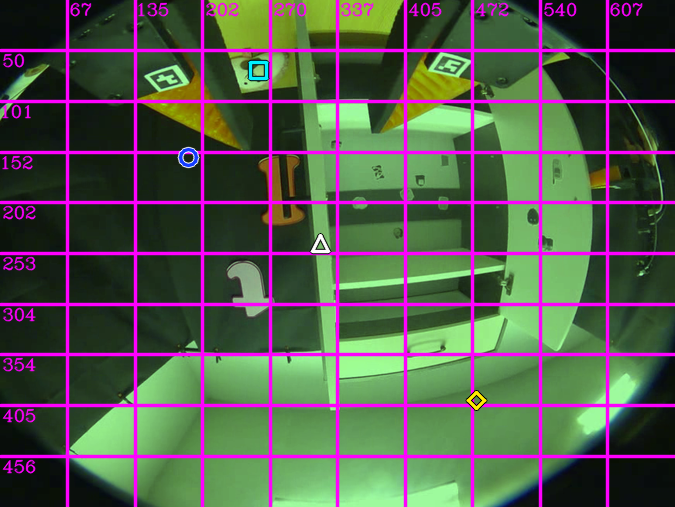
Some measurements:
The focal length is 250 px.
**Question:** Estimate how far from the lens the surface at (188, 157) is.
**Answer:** Maybe 50.3 centimeters.

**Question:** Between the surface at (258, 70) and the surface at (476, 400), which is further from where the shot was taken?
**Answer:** The surface at (476, 400), by depth.

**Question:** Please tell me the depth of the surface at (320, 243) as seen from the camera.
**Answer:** Depth: 17.6 centimeters.

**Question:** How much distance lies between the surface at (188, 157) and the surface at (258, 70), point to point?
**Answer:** The distance is about 31.4 centimeters.

